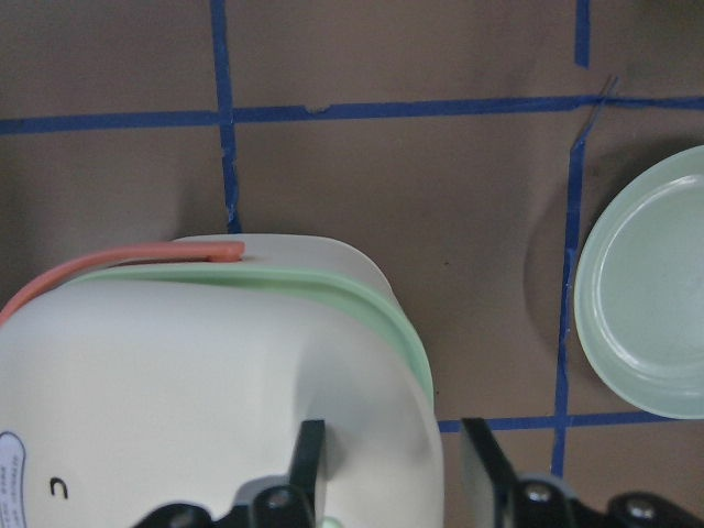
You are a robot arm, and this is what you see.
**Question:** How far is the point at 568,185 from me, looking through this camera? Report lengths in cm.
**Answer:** 36.1

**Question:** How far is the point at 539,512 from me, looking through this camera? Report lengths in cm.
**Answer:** 10.6

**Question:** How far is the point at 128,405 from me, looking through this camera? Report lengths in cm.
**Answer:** 19.0

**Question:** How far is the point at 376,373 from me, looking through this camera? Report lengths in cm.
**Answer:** 17.8

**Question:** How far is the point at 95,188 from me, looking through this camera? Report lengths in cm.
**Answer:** 35.6

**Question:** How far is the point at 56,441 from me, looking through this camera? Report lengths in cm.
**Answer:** 19.7

